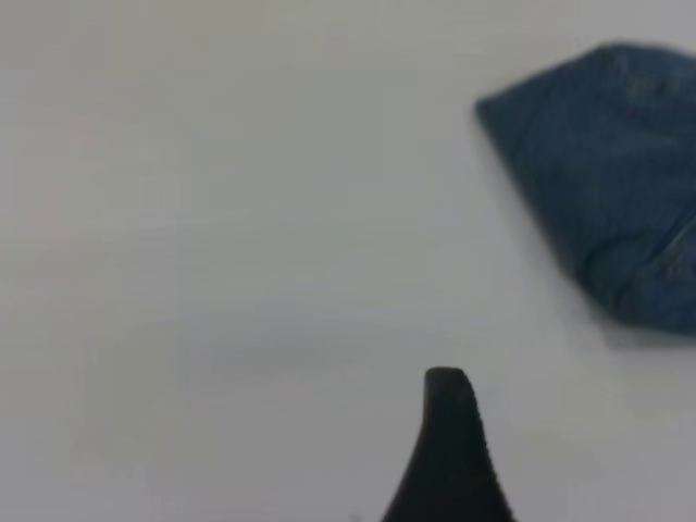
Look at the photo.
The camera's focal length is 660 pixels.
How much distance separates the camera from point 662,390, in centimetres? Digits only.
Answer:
46.2
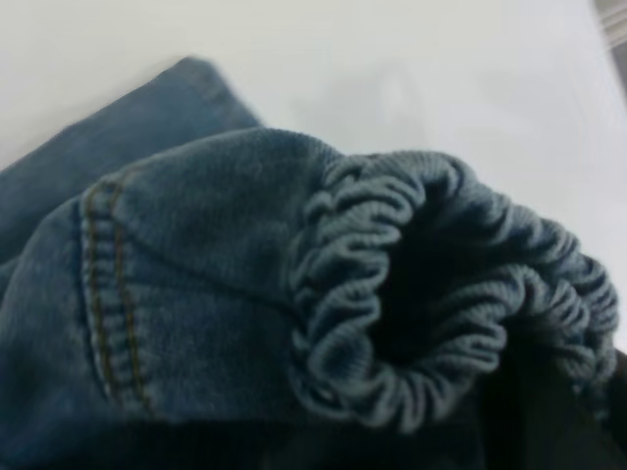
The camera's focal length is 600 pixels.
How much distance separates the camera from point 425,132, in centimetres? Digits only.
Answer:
37.9
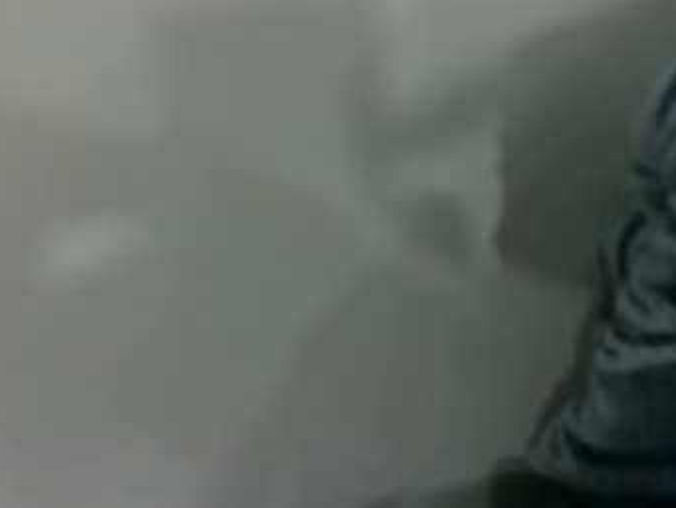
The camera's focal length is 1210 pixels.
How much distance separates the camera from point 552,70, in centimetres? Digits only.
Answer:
11.0
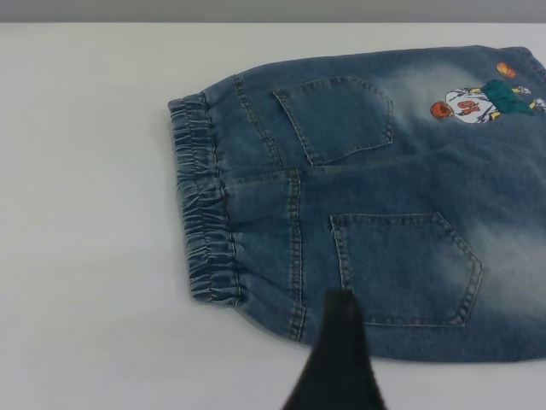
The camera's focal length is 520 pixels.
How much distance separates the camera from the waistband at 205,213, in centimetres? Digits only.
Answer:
49.2
